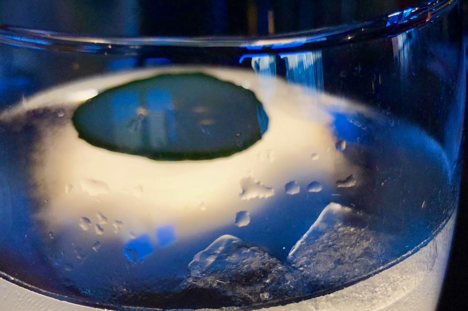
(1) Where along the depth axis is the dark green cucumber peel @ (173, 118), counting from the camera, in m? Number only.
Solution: 0.169
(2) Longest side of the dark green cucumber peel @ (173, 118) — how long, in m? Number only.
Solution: 0.036
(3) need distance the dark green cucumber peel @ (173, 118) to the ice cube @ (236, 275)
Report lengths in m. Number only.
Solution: 0.037
